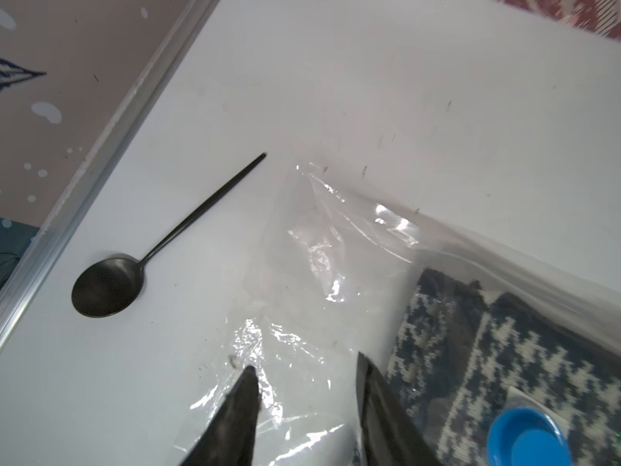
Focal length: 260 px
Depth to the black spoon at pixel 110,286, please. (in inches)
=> Around 9.2 inches.
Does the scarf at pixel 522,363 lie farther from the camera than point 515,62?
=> no
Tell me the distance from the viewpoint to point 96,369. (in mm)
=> Depth: 233 millimetres.
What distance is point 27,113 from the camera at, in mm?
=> 257 millimetres, roughly.
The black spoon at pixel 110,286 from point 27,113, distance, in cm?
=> About 19.0 centimetres, straight-line.
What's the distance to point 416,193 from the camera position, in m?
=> 0.260 metres or so.
